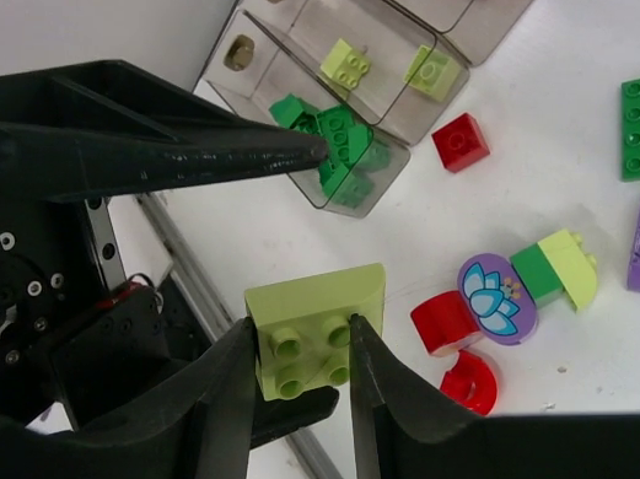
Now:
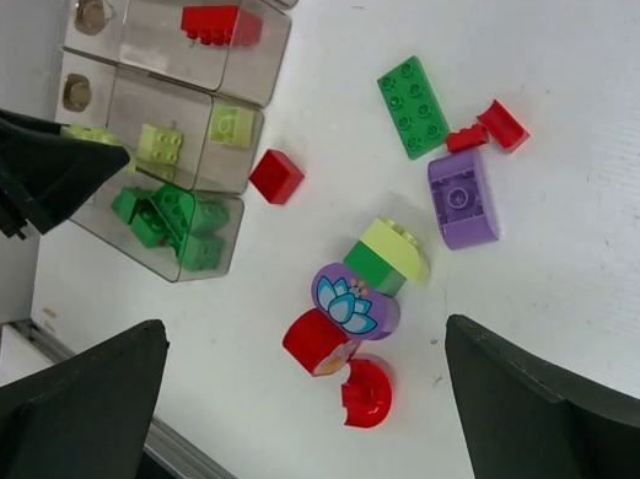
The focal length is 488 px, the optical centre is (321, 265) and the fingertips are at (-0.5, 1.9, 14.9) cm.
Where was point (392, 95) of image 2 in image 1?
[634, 105]
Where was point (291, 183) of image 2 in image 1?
[474, 155]
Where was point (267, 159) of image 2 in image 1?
[459, 121]
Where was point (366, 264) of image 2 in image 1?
[535, 271]
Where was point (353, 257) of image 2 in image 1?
[522, 258]
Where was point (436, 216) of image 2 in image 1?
[632, 250]
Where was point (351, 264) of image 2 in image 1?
[517, 264]
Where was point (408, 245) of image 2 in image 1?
[589, 269]
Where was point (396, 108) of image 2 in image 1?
[632, 121]
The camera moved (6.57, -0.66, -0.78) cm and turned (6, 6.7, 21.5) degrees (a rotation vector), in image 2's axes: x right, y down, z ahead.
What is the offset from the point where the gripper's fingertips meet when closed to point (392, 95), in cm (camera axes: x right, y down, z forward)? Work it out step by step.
In image 1: (634, 105)
Lens distortion: small
Without the rotation = (634, 105) rotated by (-6, -6.7, -21.5) degrees = (488, 83)
Parallax in x = 488 - 392 = 96 px
Pixels from centre = 488 - 321 = 167 px
Depth = (focal length · move right - pixels from centre · move ahead) / parallax = (488 · 6.57 - 167 · (-0.78)) / 96 = (3206.16 - (-130.26)) / 96 = 3336.42 / 96 = 34.8 cm
Right of the camera = (x - centre x) · depth / focal length = (392 - 321) · 34.8 / 488 = 5.1 cm
Down from the camera = (y - centre y) · depth / focal length = (95 - 265) · 34.8 / 488 = -12.1 cm
Offset = (right, down, depth) - fingertips = (5.1, -12.1, 34.8) - (-0.5, 1.9, 14.9) = (5.6, -14.0, 19.9) cm
If I closed now, would that point be between the fingertips? no
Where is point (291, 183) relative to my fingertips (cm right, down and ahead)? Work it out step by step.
In image 1: (474, 155)
Lens distortion: small
Without the rotation = (474, 155) rotated by (-6, -6.7, -21.5) degrees = (373, 173)
Parallax in x = 373 - 291 = 82 px
Pixels from centre = 373 - 321 = 52 px
Depth = (focal length · move right - pixels from centre · move ahead) / parallax = (488 · 6.57 - 52 · (-0.78)) / 82 = (3206.16 - (-40.56)) / 82 = 3246.72 / 82 = 39.6 cm
Right of the camera = (x - centre x) · depth / focal length = (291 - 321) · 39.6 / 488 = -2.4 cm
Down from the camera = (y - centre y) · depth / focal length = (183 - 265) · 39.6 / 488 = -6.7 cm
Offset = (right, down, depth) - fingertips = (-2.4, -6.7, 39.6) - (-0.5, 1.9, 14.9) = (-1.9, -8.6, 24.7) cm
If I closed now, would that point be between the fingertips? no
